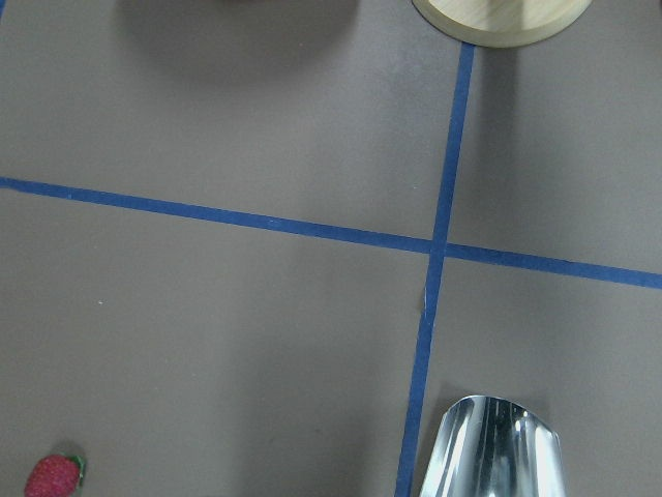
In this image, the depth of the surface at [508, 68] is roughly fourteen inches.
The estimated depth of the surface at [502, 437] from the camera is twelve inches.
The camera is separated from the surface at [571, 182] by thirteen inches.
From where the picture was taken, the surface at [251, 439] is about thirteen inches away.
